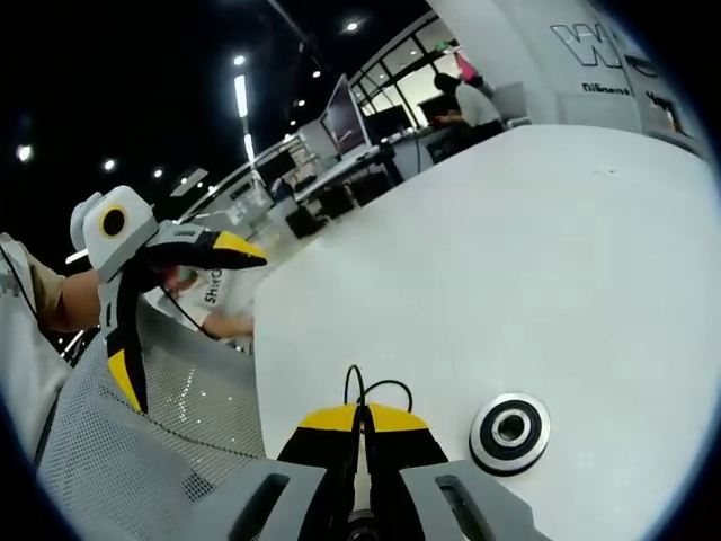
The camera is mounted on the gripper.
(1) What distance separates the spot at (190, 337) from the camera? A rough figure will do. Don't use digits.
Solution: twenty-four centimetres
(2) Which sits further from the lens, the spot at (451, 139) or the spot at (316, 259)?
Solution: the spot at (451, 139)
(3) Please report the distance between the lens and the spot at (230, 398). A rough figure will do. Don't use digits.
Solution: twenty-two centimetres
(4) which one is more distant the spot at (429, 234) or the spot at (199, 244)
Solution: the spot at (429, 234)
